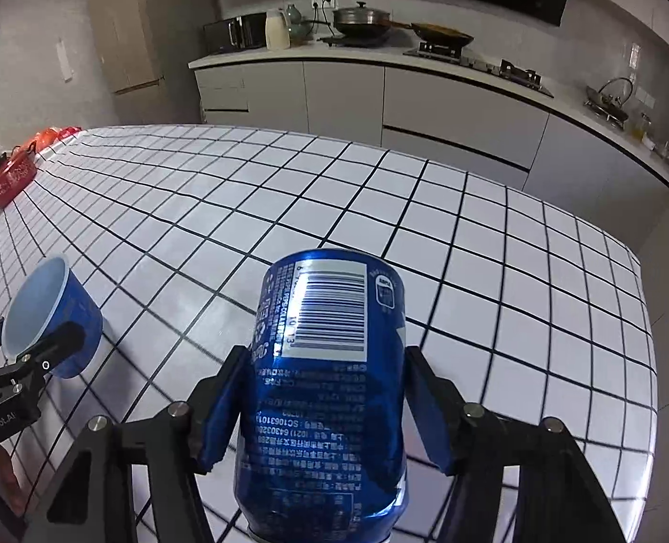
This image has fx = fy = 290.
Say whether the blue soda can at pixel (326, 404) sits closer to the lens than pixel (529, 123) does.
Yes
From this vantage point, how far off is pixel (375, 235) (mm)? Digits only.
221
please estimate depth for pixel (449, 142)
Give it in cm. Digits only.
121.9
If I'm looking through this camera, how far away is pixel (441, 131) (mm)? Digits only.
1197
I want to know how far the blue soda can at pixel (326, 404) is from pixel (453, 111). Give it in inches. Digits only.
53.9
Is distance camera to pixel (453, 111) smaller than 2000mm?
Yes
